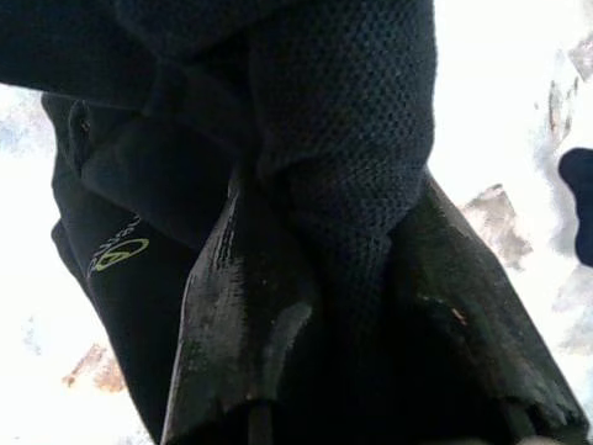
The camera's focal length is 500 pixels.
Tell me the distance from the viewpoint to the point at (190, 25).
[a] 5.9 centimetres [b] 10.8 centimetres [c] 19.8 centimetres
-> a
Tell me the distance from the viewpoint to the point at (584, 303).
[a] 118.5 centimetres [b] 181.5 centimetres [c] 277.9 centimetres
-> a
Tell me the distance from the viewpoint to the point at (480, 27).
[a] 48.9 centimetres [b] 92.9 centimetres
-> b
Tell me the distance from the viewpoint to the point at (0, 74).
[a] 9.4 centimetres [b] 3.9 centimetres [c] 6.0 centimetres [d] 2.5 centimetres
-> a
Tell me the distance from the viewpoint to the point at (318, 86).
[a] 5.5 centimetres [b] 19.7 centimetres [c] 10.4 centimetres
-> a
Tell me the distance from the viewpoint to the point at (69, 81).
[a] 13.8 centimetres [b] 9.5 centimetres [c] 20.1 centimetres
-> b
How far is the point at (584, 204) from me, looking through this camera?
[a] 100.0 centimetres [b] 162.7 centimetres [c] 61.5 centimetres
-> a
